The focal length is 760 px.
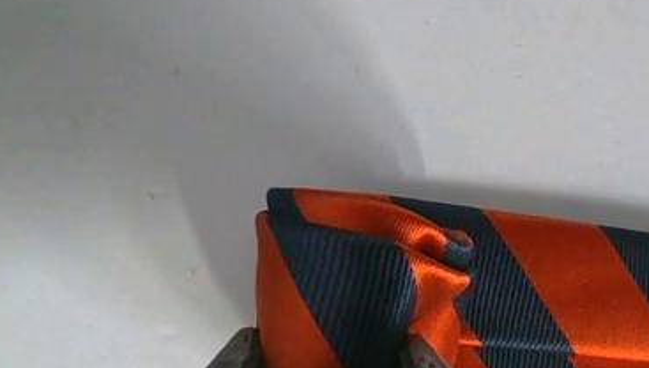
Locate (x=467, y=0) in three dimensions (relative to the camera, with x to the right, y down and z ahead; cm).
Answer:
(3.6, -4.5, 19.4)

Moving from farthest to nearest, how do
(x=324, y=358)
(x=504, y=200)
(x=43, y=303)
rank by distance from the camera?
(x=504, y=200) → (x=43, y=303) → (x=324, y=358)

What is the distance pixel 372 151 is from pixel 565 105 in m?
0.05

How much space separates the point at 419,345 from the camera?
12.8 centimetres

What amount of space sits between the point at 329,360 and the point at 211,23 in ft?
0.30

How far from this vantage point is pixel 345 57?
0.19 meters

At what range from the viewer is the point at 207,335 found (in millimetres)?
180

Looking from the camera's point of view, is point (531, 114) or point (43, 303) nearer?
point (43, 303)

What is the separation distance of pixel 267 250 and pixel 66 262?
0.06 meters

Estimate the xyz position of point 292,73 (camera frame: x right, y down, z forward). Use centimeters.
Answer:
(-0.7, -2.6, 18.5)

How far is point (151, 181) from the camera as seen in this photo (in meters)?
0.18

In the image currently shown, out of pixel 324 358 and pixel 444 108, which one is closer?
pixel 324 358

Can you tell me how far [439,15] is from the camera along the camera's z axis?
19.2cm

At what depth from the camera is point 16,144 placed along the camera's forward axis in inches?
6.81

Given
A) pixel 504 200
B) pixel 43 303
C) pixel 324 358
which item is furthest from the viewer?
pixel 504 200

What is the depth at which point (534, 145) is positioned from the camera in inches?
7.75

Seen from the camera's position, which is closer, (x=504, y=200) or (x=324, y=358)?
(x=324, y=358)

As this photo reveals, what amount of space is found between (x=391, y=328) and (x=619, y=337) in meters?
0.09

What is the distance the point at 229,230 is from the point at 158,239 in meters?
0.02

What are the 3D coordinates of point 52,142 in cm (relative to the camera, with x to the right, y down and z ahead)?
(-6.1, -0.9, 17.4)

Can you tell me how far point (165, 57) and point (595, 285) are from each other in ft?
0.39

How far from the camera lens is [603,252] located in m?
0.19

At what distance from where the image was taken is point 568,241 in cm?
19.0
